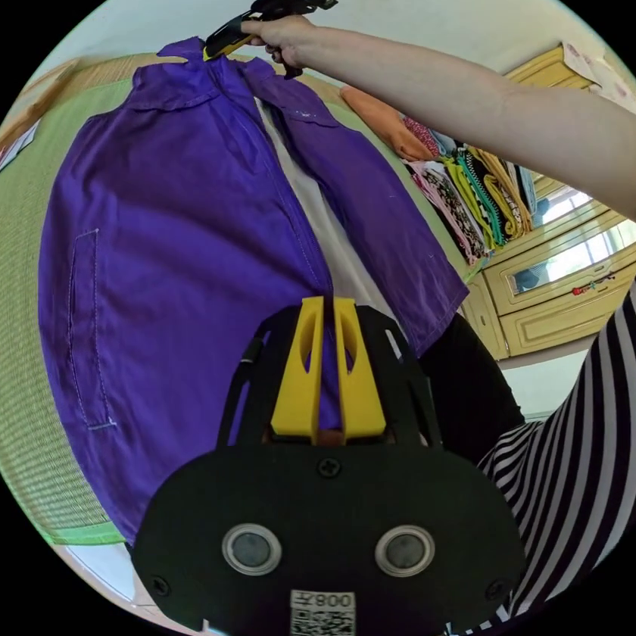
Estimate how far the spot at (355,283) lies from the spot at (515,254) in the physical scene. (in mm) 1749
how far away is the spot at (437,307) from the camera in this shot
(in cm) 41.1
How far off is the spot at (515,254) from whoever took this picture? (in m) 1.153
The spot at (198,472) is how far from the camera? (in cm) 4.7
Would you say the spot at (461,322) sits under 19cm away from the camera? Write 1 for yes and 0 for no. 0
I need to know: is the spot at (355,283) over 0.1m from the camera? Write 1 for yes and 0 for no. 1
